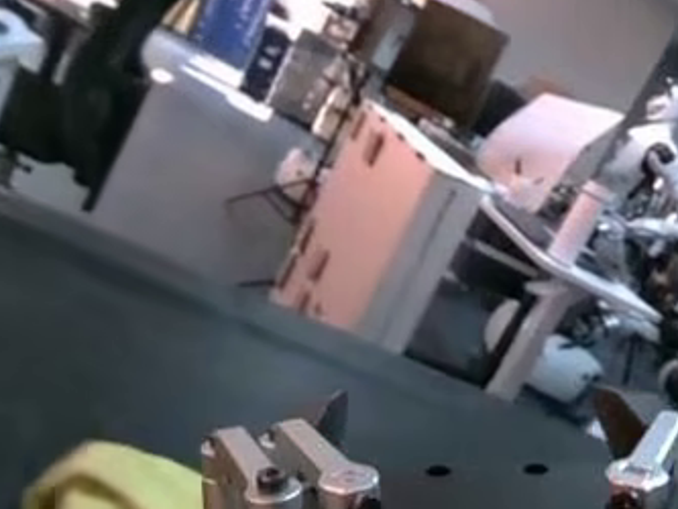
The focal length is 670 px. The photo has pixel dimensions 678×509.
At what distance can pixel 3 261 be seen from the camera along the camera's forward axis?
1.482ft

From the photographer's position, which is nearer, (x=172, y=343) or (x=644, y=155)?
(x=172, y=343)

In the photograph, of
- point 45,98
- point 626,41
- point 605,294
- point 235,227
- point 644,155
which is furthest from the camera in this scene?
point 626,41

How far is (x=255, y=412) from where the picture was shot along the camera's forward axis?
0.43 metres

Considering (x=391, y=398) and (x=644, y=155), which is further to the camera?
(x=644, y=155)

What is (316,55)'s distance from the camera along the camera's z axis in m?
6.30

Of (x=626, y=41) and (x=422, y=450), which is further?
(x=626, y=41)

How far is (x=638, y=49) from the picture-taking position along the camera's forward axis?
687.3 cm

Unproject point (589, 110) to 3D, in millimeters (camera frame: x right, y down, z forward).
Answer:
(1005, -577, 2560)

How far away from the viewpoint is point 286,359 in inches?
19.81

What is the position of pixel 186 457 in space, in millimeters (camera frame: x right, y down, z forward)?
(-77, 105, 365)

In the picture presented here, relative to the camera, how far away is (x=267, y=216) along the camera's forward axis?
357.5cm

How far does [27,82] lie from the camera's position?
1.73 metres

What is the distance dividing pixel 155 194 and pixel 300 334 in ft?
8.86

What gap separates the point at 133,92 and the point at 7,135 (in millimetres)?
348

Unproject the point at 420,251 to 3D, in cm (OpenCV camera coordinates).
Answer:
(15.3, -0.6, 122.9)

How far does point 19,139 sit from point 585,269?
1370 mm

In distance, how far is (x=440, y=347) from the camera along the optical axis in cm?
291.6

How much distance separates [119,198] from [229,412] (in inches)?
102.72

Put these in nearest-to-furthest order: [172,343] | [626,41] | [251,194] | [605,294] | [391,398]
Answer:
[172,343] → [391,398] → [605,294] → [251,194] → [626,41]

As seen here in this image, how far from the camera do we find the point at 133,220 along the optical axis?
2.74 metres

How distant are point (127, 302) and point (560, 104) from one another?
8.886 ft

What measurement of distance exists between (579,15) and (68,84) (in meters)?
6.52
